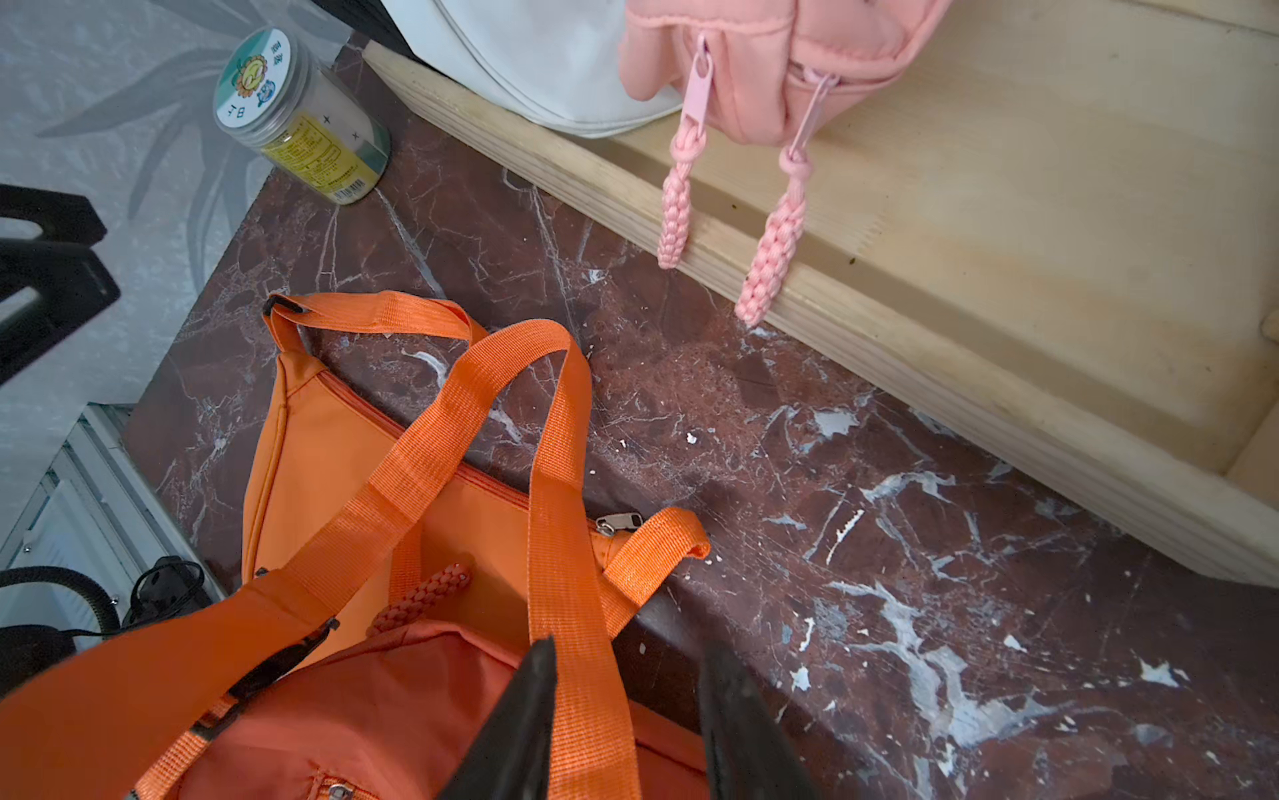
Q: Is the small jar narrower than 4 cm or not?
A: nope
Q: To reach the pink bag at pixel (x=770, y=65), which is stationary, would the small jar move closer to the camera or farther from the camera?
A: closer
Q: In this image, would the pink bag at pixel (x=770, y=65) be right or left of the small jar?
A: right
